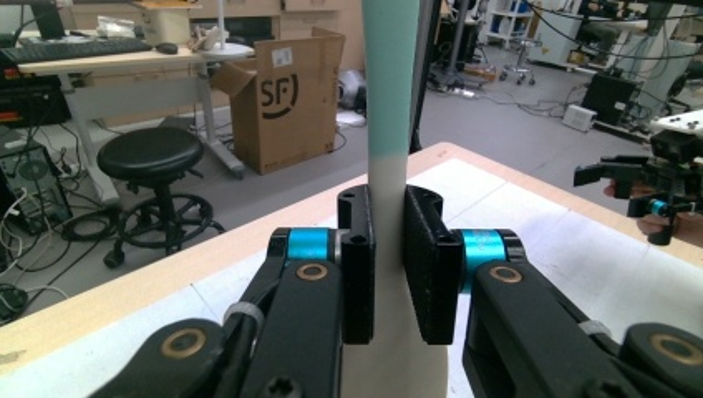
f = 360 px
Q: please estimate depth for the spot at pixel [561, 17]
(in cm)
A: 427.5 centimeters or so.
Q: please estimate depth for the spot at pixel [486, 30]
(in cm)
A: 470.6 centimeters or so.
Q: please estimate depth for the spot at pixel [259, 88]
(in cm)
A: 168.0 centimeters or so.
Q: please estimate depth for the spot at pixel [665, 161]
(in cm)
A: 44.4 centimeters or so.
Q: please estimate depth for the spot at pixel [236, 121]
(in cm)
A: 191.9 centimeters or so.
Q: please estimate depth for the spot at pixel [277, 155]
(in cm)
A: 195.6 centimeters or so.
